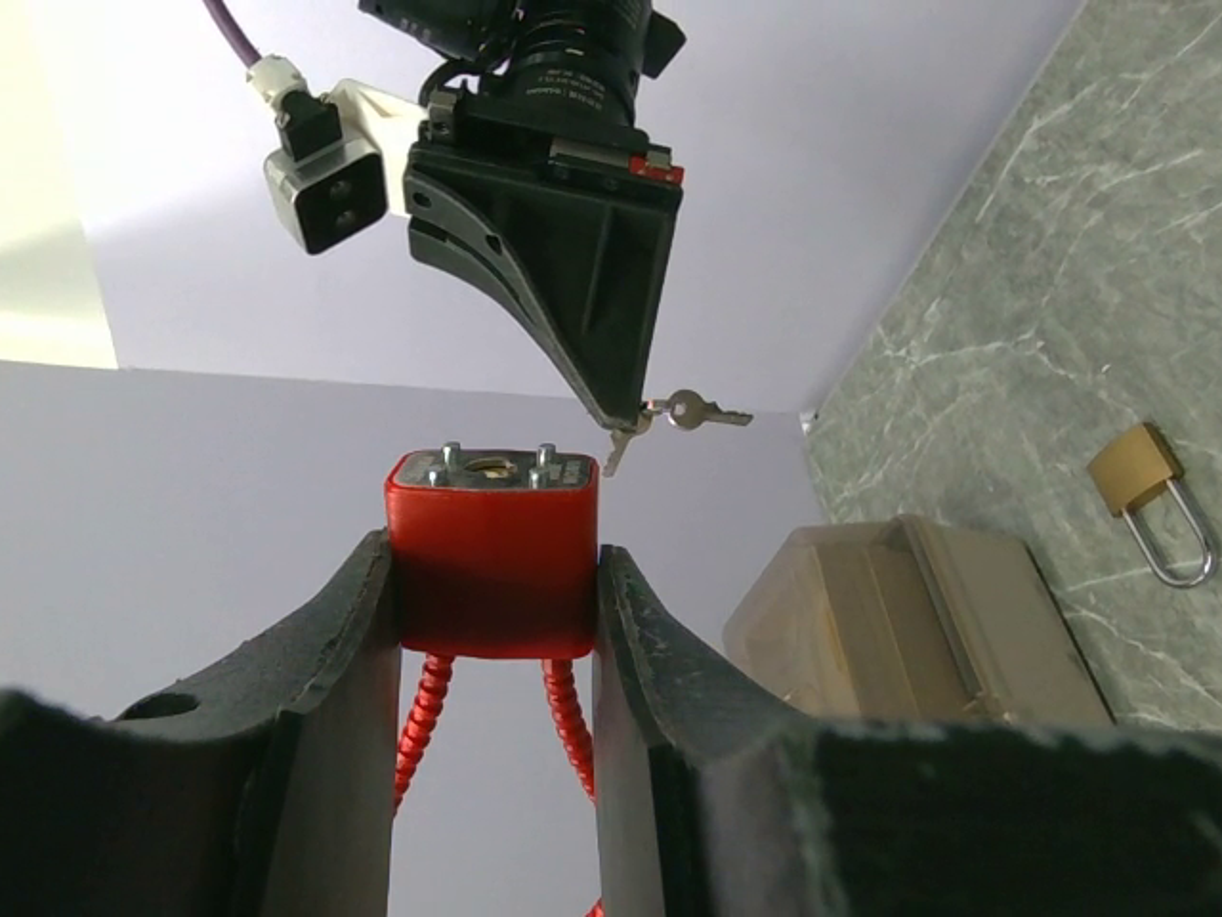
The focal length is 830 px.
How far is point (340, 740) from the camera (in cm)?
8.8
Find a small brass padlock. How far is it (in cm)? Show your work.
Pixel: (1135, 469)
Opposite edges: (1114, 439), (1204, 581)
Apparent span = √((1204 - 1114)² + (581 - 439)²) = 168 px
Real span ≈ 11.1 cm
Depth = focal length × real span / apparent span = 830 × 11.1 / 168 = 54.8 cm
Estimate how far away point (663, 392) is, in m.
1.089
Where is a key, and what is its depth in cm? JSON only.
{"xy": [692, 411], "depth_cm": 29.6}
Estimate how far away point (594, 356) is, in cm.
29.5
